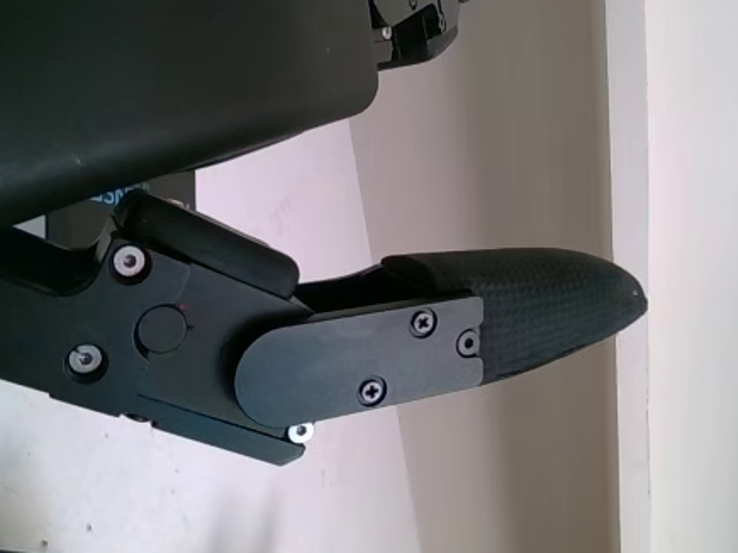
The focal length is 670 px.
Prompt: Report the depth value at the surface at (387, 143). Roughly is fine.
Response: 516 mm

Prompt: Is the surface at (270, 477) or is the surface at (669, 2) the farther one from the camera?
Response: the surface at (669, 2)

Prompt: How far off is the surface at (387, 143) from the surface at (533, 175)? Roughly is fine.
Response: 112 mm

Prompt: Distance of the surface at (533, 175) from the lens? Roughly is fine.
Response: 500 mm

Prompt: Find the distance between the surface at (458, 184) and the camera. Roughly is fine.
Response: 516 mm

Prompt: Which has the lower depth value, the surface at (582, 50) or the surface at (509, 552)?
Response: the surface at (582, 50)

